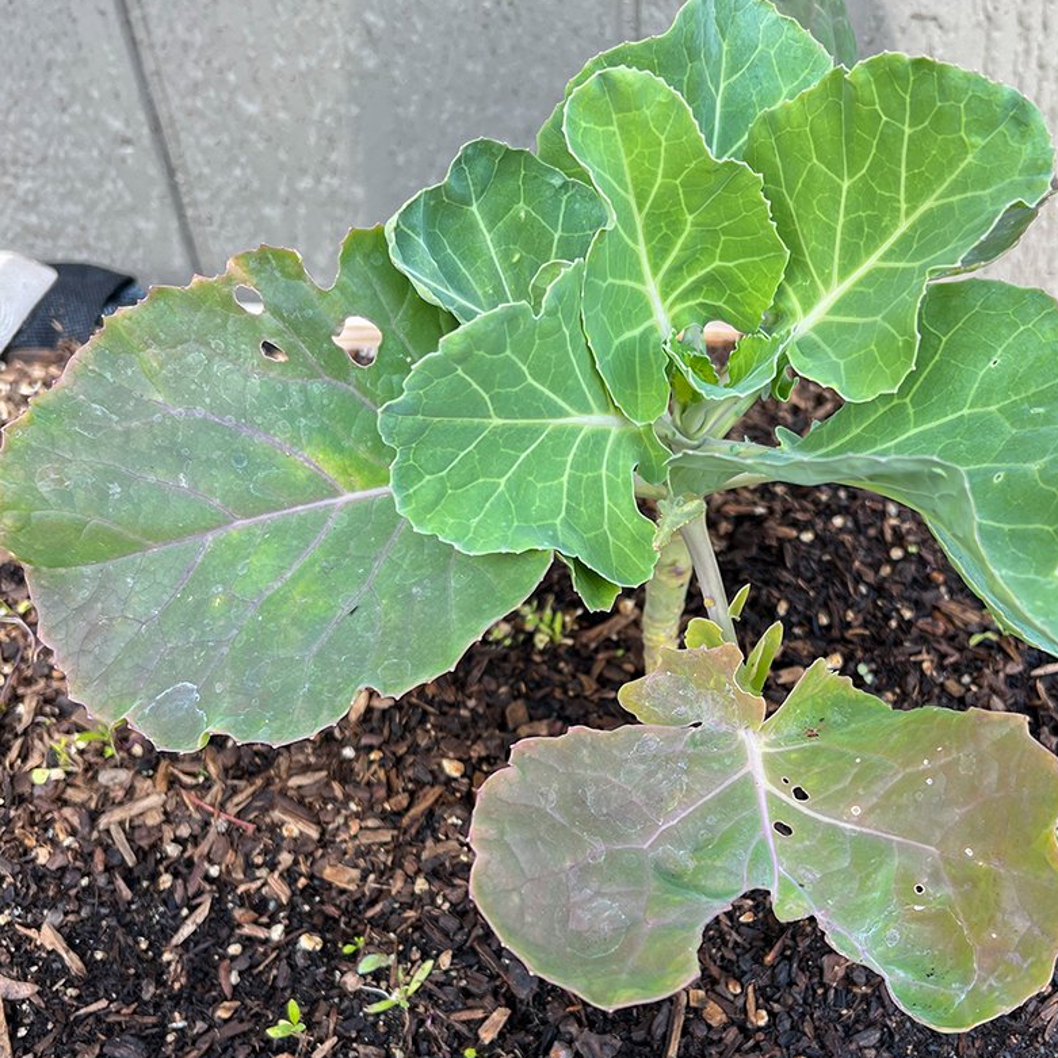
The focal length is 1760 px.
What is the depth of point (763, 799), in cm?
41.8
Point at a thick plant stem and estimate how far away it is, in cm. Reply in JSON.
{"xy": [665, 600], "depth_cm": 47.5}
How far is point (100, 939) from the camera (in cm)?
49.2
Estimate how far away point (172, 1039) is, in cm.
47.8
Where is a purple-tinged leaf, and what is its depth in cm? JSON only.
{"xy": [782, 829], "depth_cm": 41.6}
